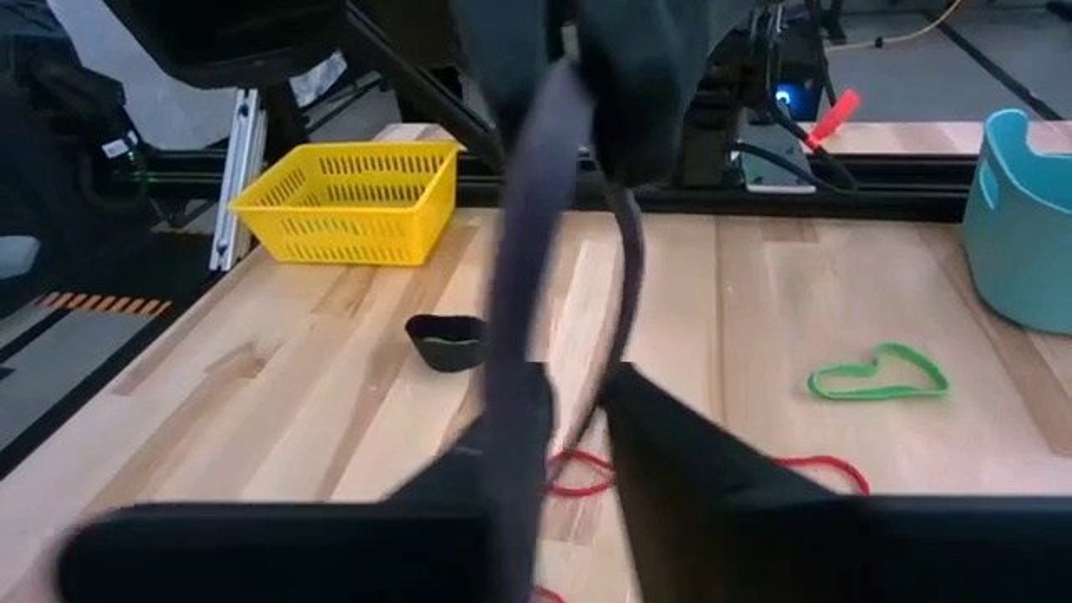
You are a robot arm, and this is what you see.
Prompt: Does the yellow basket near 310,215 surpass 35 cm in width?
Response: no

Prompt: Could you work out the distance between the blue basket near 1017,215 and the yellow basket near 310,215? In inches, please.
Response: 16.7 in

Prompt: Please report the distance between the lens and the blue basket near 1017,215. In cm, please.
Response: 27.8 cm

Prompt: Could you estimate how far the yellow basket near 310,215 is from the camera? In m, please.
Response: 0.387 m

